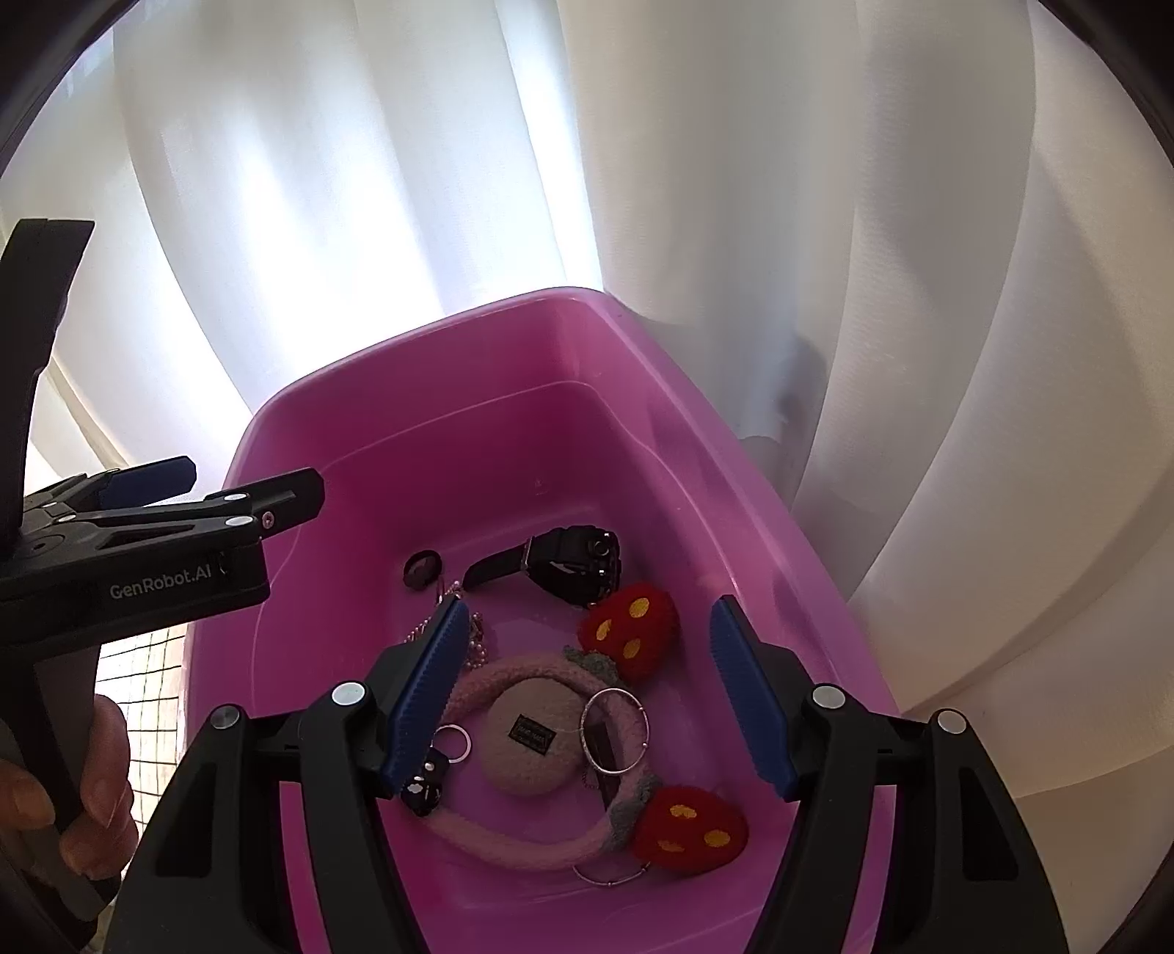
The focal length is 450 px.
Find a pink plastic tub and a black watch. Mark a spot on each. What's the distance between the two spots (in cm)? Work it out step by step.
Pink plastic tub: pixel (294, 456), depth ≈ 28.1 cm
Black watch: pixel (566, 562), depth ≈ 28.4 cm
Gap in the image plane ≈ 21.5 cm
Depth gap = 28.4 - 28.1 = 0.3 cm
Straight-line distance = sqrt(gap in the image plane^2 + depth gap^2) = sqrt(21.5^2 + 0.3^2) = 21.5 cm
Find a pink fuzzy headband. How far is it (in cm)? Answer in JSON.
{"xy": [514, 676], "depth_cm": 27.1}
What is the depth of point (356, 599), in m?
0.307
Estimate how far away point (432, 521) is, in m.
0.364
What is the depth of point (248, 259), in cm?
22.1
